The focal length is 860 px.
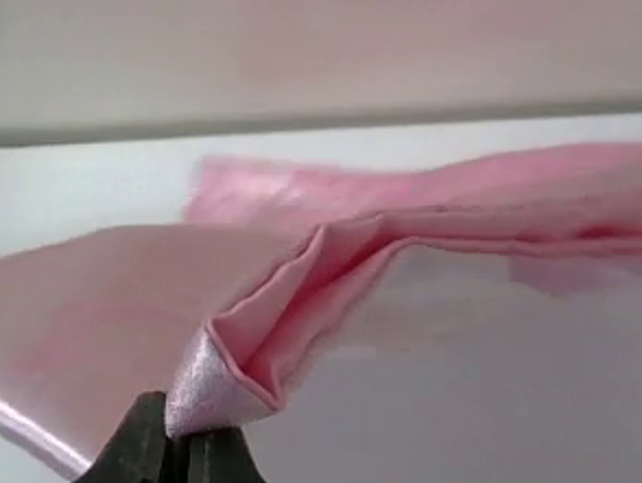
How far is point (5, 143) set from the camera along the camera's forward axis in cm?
88.2

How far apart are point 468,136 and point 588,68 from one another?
93 millimetres

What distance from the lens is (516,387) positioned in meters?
0.493

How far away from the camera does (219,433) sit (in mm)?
119

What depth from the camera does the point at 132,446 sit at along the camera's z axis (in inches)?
4.40

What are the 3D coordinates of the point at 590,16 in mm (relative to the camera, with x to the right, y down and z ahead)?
(148, -124, 506)

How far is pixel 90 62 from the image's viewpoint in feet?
2.239

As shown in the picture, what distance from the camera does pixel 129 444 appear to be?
11.2 cm

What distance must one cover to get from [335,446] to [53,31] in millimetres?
380

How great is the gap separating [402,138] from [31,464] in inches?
14.83

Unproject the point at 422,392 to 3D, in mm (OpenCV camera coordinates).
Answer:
(59, 90, 515)

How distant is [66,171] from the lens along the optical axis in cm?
79.9

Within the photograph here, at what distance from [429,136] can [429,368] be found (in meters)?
0.184

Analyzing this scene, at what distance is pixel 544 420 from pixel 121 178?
1.436ft

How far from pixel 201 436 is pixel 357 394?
1.383ft

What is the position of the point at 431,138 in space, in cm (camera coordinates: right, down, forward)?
(7.6, -7.1, 62.4)

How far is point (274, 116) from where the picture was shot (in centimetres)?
69.4

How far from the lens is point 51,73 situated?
714 mm
